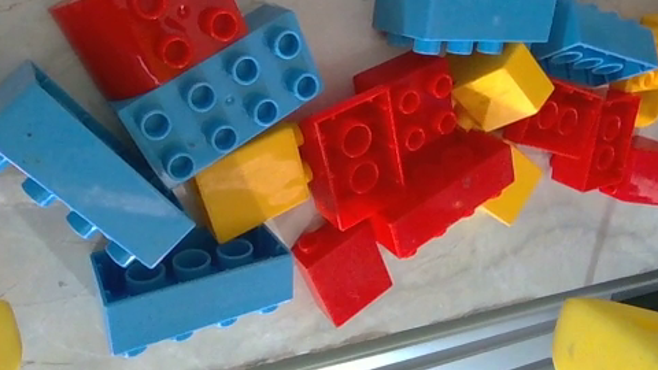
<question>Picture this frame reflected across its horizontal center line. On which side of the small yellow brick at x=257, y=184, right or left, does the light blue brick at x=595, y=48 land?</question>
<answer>right</answer>
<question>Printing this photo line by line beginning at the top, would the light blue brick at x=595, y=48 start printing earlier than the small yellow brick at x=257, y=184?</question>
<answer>yes</answer>
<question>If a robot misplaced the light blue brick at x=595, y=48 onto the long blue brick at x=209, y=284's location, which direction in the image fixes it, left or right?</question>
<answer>right</answer>
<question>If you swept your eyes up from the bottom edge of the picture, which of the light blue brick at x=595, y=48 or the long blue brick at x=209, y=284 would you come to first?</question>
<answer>the long blue brick</answer>
